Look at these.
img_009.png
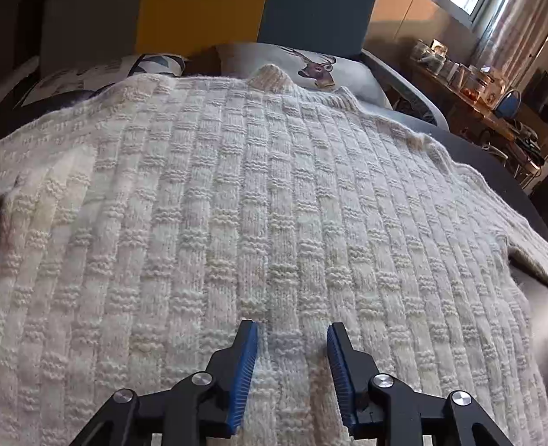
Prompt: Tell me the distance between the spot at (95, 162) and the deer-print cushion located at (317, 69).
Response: 0.654 metres or so.

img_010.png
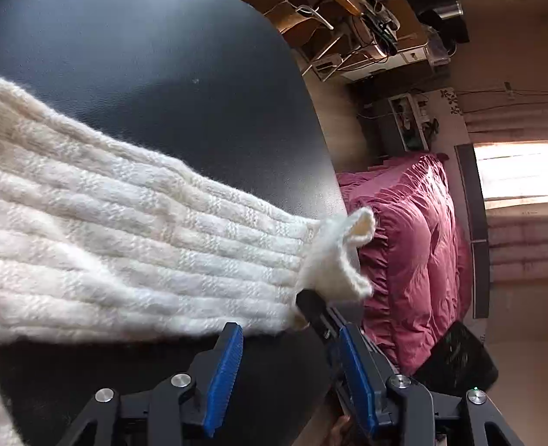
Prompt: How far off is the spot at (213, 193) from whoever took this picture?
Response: Maybe 0.199 metres.

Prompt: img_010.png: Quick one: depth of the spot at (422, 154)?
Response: 1.868 metres.

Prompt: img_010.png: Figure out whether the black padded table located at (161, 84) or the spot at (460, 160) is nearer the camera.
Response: The black padded table located at (161, 84) is the nearer one.

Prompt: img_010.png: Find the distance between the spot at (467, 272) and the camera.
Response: Somewhere near 1.900 metres.

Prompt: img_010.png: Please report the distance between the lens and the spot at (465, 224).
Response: The camera is 2.063 metres from the spot at (465, 224).

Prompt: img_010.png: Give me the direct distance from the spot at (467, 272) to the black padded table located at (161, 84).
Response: 2.555 metres

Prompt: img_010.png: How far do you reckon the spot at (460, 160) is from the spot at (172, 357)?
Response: 2.588 metres

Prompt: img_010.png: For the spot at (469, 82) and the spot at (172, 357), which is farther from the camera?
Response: The spot at (469, 82) is farther.

